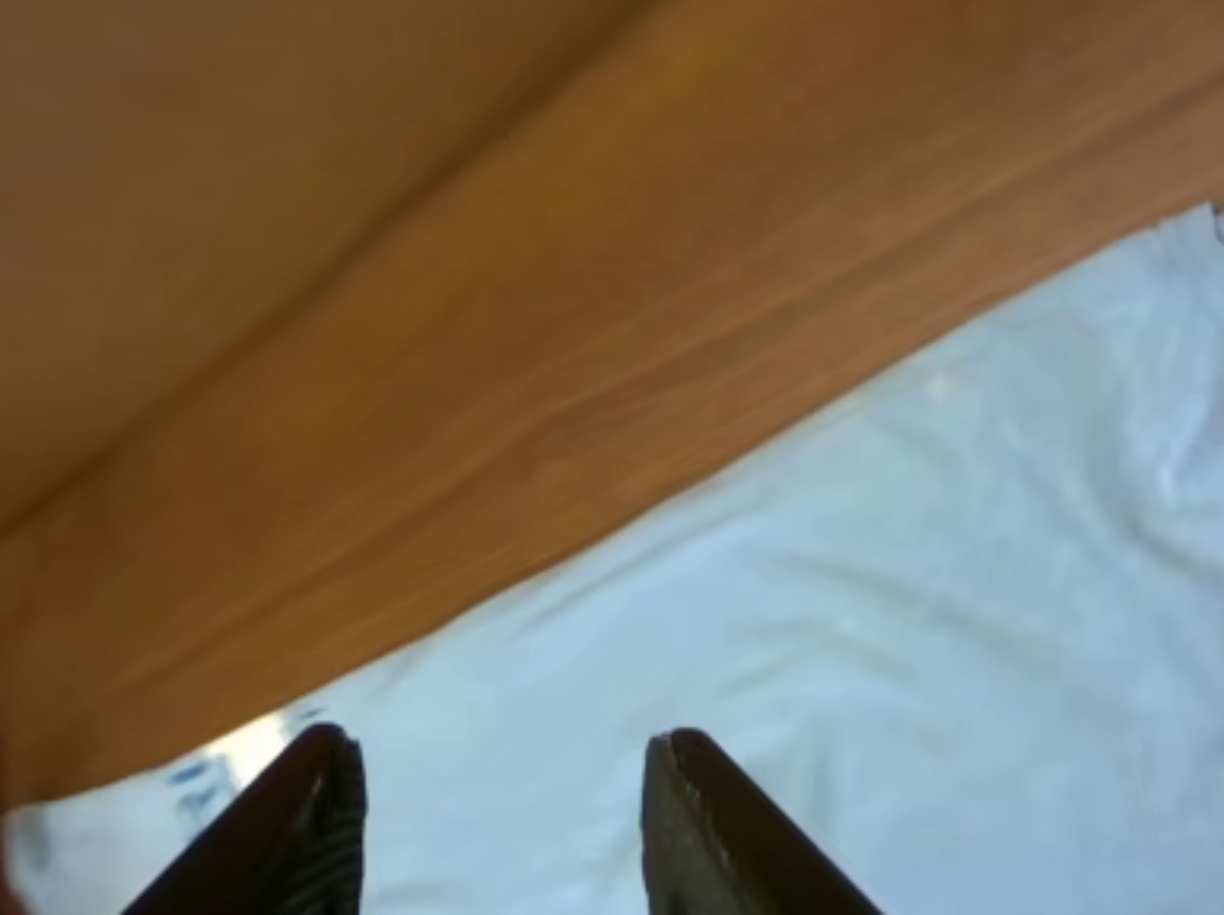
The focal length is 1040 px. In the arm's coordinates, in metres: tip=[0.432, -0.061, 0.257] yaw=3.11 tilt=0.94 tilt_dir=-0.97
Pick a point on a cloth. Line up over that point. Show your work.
Cloth: at (1076, 617)
Where the gripper would land: (1088, 724)
Error right in the image ≈ 0.000 m
Error up in the image ≈ 0.031 m
Image right, in the arm's axes = (cos(yaw), sin(yaw)) = (cos(3.11), sin(3.11)) = (-1.000, 0.032)
Image up, in the arm's axes = (-sin(yaw), cos(yaw)) = (-0.032, -1.000)
Move = error right × image right + error up × image up = 0.000 × (-1.000, 0.032) + 0.031 × (-0.032, -1.000) = (-0.001, -0.031) m
Target = tip + move = (0.432, -0.061) + (-0.001, -0.031) = (0.431, -0.092) m
Distance to move = √((-0.001)² + (-0.031)²) = 0.031 m
Already lined up (within 0.02 m)? 0.031 ≥ 0.02, so no
